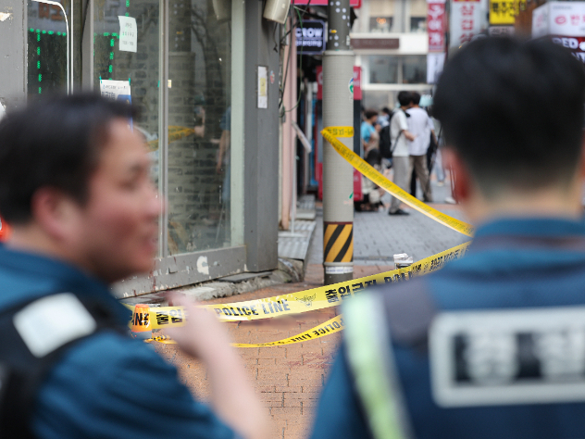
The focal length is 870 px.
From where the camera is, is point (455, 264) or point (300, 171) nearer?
point (455, 264)

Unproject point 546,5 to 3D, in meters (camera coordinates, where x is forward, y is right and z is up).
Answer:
(23.66, 6.91, 5.82)

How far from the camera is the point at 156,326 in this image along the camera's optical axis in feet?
16.4

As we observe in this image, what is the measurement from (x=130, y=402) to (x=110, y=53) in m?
6.18

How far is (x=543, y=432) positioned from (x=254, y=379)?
13.3 feet

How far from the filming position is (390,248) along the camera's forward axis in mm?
11357

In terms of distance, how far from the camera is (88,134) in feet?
4.47

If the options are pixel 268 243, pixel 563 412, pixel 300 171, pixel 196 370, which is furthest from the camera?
pixel 300 171

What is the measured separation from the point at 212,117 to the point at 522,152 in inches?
291

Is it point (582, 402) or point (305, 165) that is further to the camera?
point (305, 165)

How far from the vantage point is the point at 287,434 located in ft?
13.4

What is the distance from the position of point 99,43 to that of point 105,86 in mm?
348

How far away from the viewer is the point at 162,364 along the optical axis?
130 cm

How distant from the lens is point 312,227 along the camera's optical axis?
13629 mm

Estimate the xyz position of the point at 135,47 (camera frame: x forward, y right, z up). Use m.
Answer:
(7.36, -1.33, 1.46)

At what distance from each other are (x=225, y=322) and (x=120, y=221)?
5146 mm

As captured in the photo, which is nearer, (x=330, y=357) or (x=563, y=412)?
(x=563, y=412)

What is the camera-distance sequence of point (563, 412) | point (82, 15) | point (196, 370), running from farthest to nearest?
point (82, 15)
point (196, 370)
point (563, 412)

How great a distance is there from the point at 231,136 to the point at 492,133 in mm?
7564

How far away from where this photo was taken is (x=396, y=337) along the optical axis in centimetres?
113

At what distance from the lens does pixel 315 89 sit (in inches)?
884

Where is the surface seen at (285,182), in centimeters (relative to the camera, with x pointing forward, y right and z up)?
(1416, -11, 60)

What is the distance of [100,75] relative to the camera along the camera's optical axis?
6.94 metres
